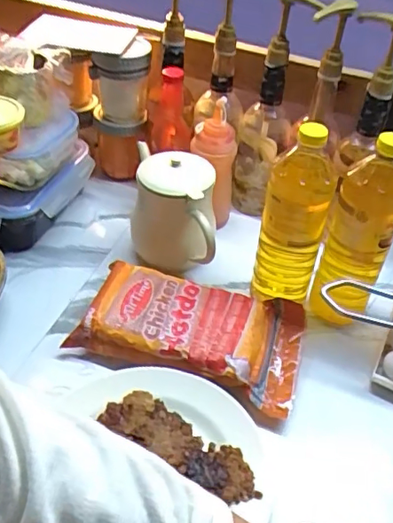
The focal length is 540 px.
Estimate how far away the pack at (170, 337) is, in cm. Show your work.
Endpoints: (93, 298), (298, 369)
Physical size ≈ 26.4 cm
Apparent size = √((298 − 93)² + (369 − 298)²) = 217 px
Depth = focal length × physical size / apparent size = 540 × 26.4 / 217 = 65.7 cm
